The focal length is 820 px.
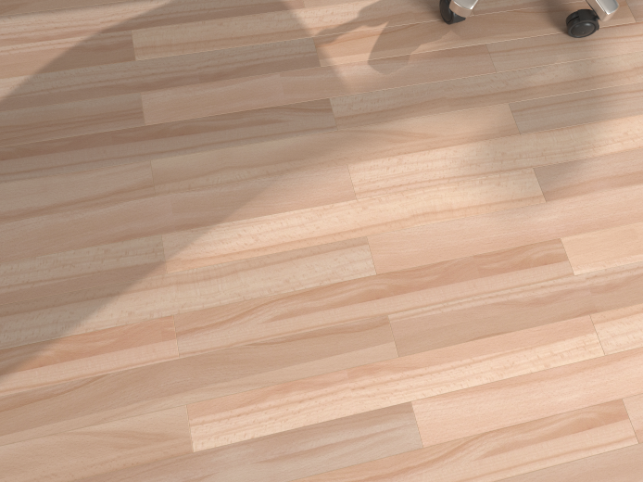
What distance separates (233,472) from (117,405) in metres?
0.25

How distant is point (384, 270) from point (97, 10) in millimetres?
900

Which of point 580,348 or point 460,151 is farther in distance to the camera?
point 460,151

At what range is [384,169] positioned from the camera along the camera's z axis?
1.79 m

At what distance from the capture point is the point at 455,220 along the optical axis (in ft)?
5.78

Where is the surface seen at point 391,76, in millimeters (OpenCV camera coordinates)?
(164, -384, 1878)

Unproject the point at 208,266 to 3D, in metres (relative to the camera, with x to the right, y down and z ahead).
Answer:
(-0.23, 0.05, 1.67)

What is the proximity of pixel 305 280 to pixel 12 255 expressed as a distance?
1.91 feet

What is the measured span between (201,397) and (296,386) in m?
0.18

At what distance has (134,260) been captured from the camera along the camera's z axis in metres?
1.66

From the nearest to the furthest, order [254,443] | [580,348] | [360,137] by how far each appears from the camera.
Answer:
[254,443] → [580,348] → [360,137]

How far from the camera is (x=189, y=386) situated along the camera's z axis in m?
1.59

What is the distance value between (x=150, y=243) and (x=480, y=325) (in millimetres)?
689

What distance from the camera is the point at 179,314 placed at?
1635mm

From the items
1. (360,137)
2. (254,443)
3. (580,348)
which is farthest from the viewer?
(360,137)

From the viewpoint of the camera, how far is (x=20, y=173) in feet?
5.59

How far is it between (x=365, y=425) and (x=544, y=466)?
1.13ft

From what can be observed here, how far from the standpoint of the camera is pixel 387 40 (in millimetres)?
1913

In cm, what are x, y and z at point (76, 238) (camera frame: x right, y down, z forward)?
(-49, -1, 167)

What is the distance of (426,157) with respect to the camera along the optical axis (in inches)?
71.3

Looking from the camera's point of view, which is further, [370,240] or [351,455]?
[370,240]

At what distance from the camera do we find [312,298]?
1.67m

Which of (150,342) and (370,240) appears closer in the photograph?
(150,342)
